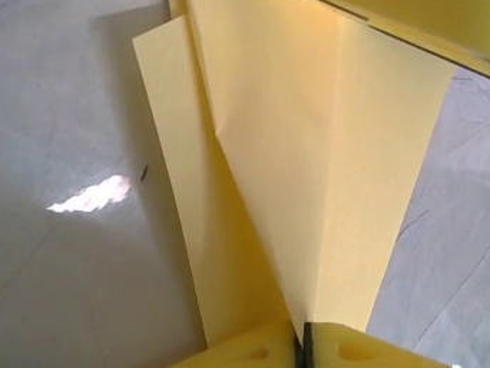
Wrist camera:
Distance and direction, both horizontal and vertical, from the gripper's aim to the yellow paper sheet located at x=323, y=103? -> 0.1 inches to the right; 1.4 inches up
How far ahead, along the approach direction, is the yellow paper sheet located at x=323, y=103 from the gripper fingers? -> 0.9 inches
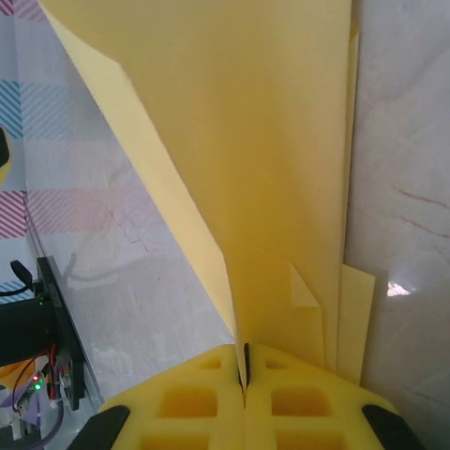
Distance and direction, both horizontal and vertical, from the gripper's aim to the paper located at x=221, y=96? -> 0.2 inches to the left; 2.5 inches up
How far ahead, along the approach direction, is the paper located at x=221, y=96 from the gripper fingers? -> 0.7 inches
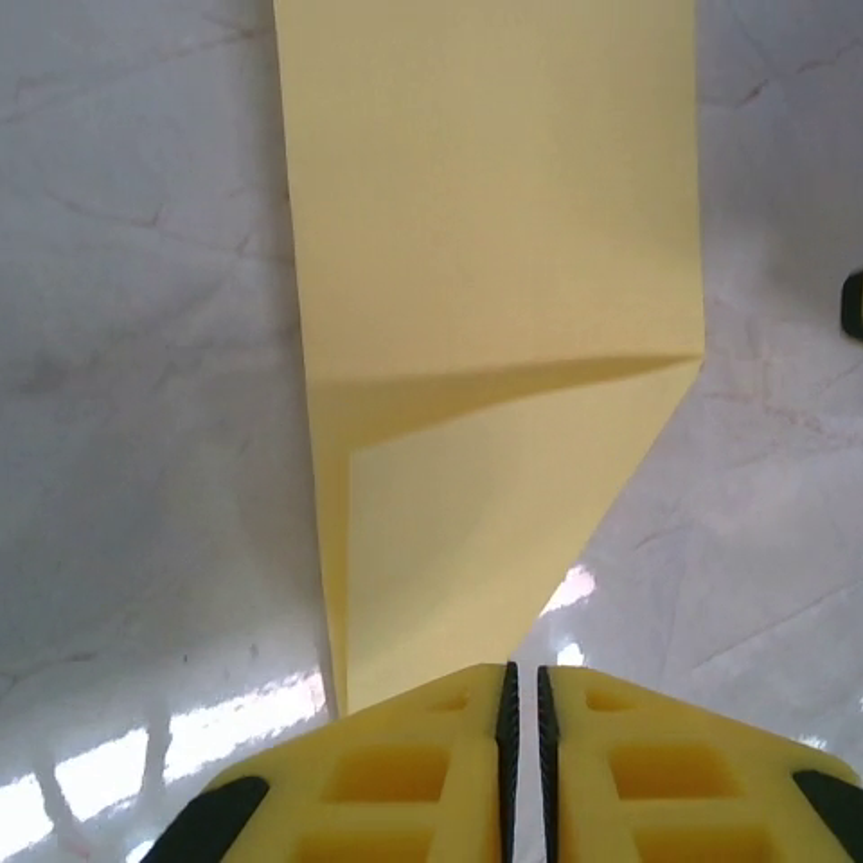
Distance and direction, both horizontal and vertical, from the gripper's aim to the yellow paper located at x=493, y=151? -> 0.3 inches to the left; 2.4 inches up
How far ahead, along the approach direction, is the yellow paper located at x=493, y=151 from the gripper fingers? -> 3.8 inches
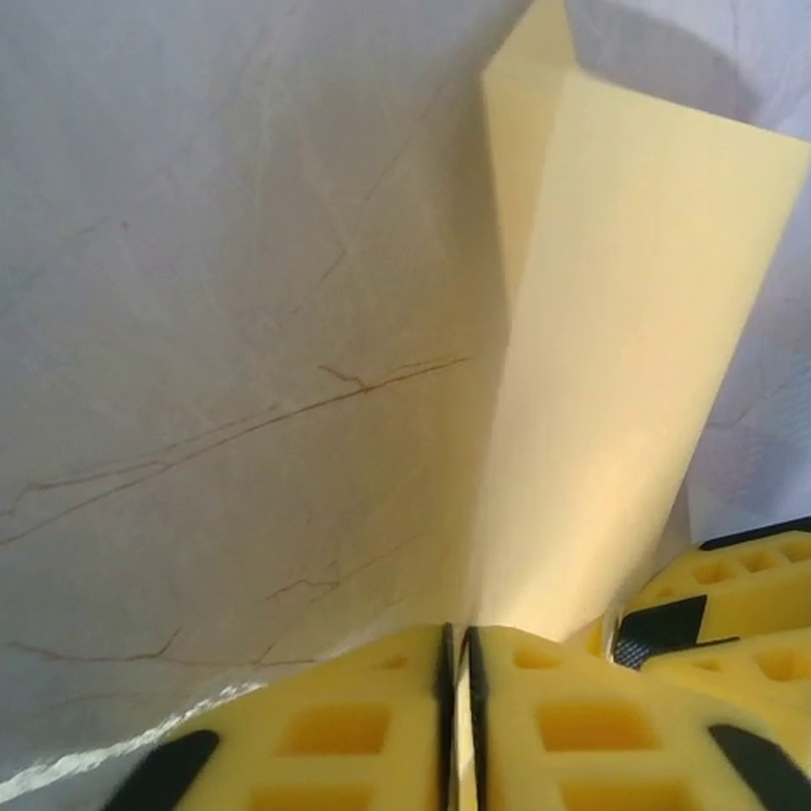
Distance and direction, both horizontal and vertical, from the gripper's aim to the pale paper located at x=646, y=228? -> 1.3 inches to the right; 2.0 inches up
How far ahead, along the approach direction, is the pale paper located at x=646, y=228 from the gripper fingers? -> 1.8 inches
